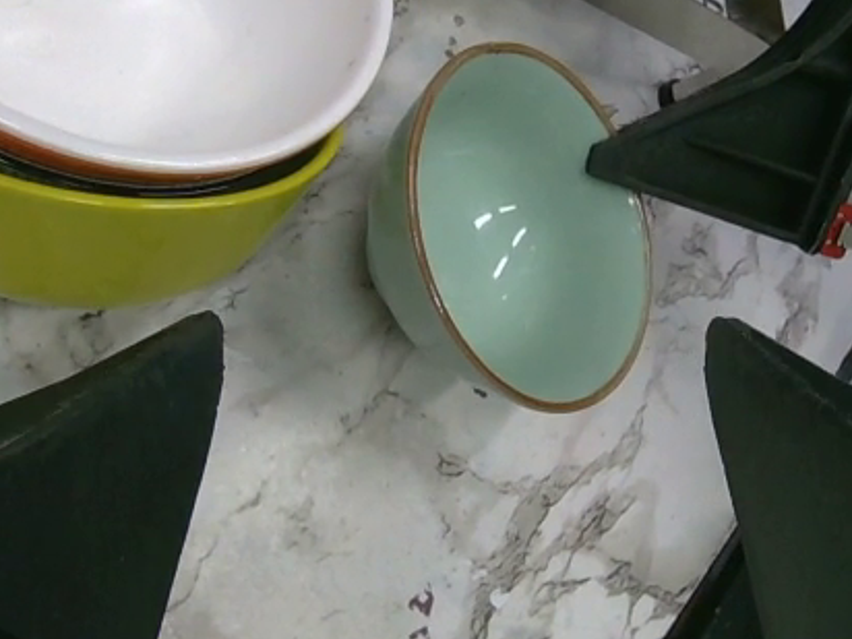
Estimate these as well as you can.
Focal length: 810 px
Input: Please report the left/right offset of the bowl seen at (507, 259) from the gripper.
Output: Right by 10 mm
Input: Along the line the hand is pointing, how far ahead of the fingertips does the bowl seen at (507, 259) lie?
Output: About 102 mm
